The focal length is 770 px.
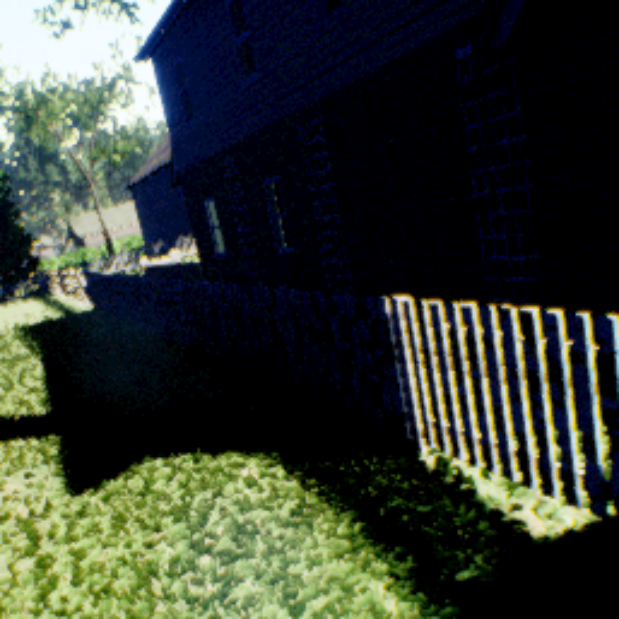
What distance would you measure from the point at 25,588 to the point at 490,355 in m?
3.86

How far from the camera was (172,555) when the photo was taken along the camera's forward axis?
219 inches

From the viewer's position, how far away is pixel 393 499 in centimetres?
580

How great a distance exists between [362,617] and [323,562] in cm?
70

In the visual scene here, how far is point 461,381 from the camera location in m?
5.83

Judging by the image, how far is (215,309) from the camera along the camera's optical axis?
11.6 metres

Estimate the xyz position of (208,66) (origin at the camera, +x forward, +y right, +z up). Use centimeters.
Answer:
(1887, -246, 545)

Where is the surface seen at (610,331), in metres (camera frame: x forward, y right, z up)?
(4.40, 1.54, -0.16)

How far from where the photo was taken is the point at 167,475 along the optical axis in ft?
23.3

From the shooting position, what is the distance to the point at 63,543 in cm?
616

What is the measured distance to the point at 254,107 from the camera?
16839 millimetres

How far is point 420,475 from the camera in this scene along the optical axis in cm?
615

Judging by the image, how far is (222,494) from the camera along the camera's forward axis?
257 inches

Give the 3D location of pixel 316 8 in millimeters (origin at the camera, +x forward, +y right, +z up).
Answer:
(13349, -12, 4594)

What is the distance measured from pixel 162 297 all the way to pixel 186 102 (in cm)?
846
